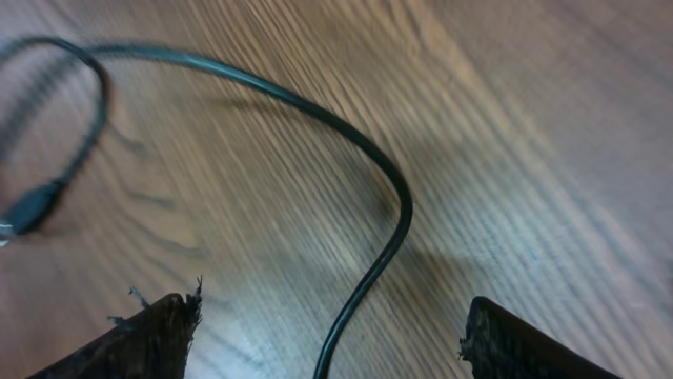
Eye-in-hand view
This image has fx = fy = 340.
Query: Please tell me the depth of the plug at [31, 205] as seen from the camera.
Result: Roughly 7.9 inches from the viewpoint.
Query: Please tell me the depth of pixel [258, 39] as seen from the camera.
Result: Roughly 7.1 inches from the viewpoint.
Query: Please tell me the depth of pixel [527, 237] as seen from the camera.
Result: Roughly 5.7 inches from the viewpoint.
